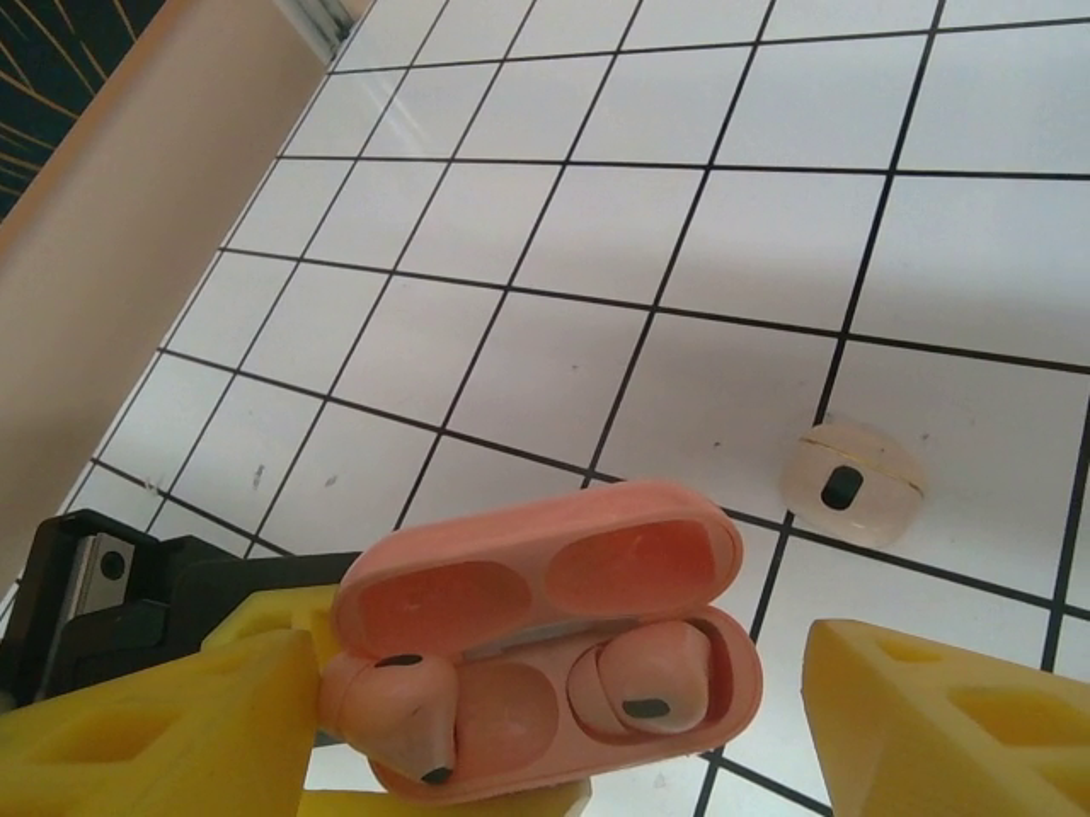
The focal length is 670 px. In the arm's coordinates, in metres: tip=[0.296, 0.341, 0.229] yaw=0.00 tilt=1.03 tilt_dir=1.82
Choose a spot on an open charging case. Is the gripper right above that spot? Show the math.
Open charging case: pixel (562, 571)
Going straight down, the gripper lands at: (577, 670)
Gap right in the image: about 0.002 m
Gap up in the image: about 0.012 m
Image right, in the arm's axes = (cos(yaw), sin(yaw)) = (cos(0.00), sin(0.00)) = (1.000, 0.000)
Image up, in the arm's axes = (-sin(yaw), cos(yaw)) = (0.000, 1.000)
Move = gap right * image right + gap up * image up = 0.002 * (1.000, 0.000) + 0.012 * (0.000, 1.000) = (0.002, 0.012) m
Goal = tip + move = (0.296, 0.341) + (0.002, 0.012) = (0.298, 0.353) m
Length of the move = sqrt(0.002^2 + 0.012^2) = 0.012 m
Lined up (within 0.02 m)? 0.012 < 0.02, so yes
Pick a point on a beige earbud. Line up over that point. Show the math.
Beige earbud: pixel (852, 485)
Going straight down, the gripper lands at: (577, 670)
Gap right in the image: about 0.051 m
Gap up in the image: about 0.092 m
Image right, in the arm's axes = (cos(yaw), sin(yaw)) = (cos(0.00), sin(0.00)) = (1.000, 0.000)
Image up, in the arm's axes = (-sin(yaw), cos(yaw)) = (0.000, 1.000)
Move = gap right * image right + gap up * image up = 0.051 * (1.000, 0.000) + 0.092 * (0.000, 1.000) = (0.051, 0.092) m
Goal = tip + move = (0.296, 0.341) + (0.051, 0.092) = (0.347, 0.433) m
Length of the move = sqrt(0.051^2 + 0.092^2) = 0.105 m
Lined up to begin with (within 0.02 m)? 0.105 >= 0.02, so no
